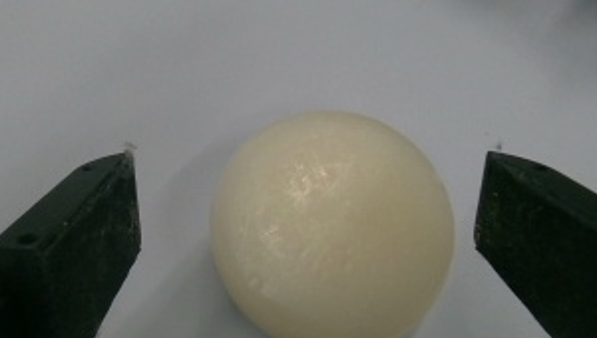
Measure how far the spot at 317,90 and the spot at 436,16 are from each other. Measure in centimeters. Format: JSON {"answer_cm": 6.9}
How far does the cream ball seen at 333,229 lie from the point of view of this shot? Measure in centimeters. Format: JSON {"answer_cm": 10.8}
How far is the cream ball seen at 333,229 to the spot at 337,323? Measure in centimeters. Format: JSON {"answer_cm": 2.2}
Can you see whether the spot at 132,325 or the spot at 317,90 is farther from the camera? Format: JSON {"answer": "spot at 317,90"}
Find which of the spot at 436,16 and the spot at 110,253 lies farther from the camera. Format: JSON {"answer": "spot at 436,16"}
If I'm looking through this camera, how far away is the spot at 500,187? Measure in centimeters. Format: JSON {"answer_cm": 9.2}
